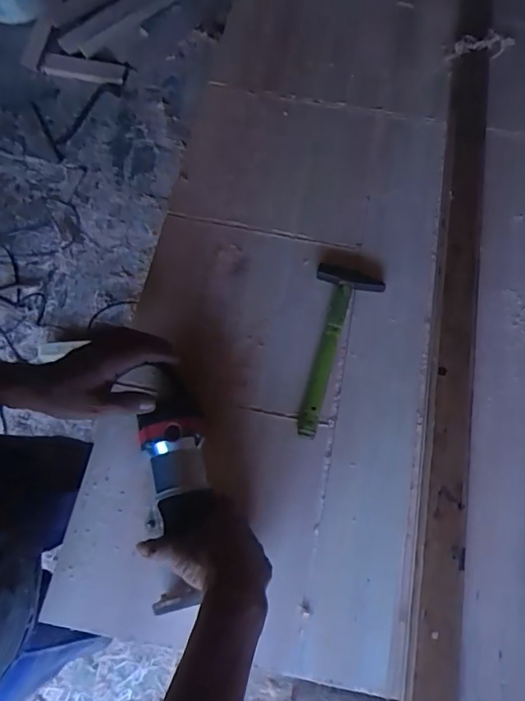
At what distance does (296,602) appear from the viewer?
0.56m

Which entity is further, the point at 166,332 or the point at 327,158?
the point at 327,158

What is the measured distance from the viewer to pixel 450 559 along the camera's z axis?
22.30 inches

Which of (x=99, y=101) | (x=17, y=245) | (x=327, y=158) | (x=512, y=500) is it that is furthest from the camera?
(x=99, y=101)

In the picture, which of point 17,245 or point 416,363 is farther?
point 17,245

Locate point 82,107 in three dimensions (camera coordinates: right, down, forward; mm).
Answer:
(-592, -797, 1657)

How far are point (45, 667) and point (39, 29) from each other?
1.89m

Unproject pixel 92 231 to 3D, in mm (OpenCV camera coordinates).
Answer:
(-519, -364, 1537)

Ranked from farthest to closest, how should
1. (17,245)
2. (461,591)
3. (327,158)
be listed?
1. (17,245)
2. (327,158)
3. (461,591)

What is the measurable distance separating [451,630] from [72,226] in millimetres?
1437

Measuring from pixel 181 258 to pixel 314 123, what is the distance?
0.32 m

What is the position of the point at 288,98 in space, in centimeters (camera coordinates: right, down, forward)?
(4.1, -40.0, 80.1)

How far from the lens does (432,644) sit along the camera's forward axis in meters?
0.54

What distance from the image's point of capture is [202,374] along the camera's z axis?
0.65 meters

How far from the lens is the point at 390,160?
0.79 meters

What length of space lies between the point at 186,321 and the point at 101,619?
358 mm

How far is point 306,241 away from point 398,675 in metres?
0.54

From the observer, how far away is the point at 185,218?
72.1cm

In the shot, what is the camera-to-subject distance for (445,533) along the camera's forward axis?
0.58 metres

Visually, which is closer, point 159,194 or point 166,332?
point 166,332

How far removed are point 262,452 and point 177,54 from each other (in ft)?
5.45

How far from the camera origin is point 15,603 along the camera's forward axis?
1.557 feet

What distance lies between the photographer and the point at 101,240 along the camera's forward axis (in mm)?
1534
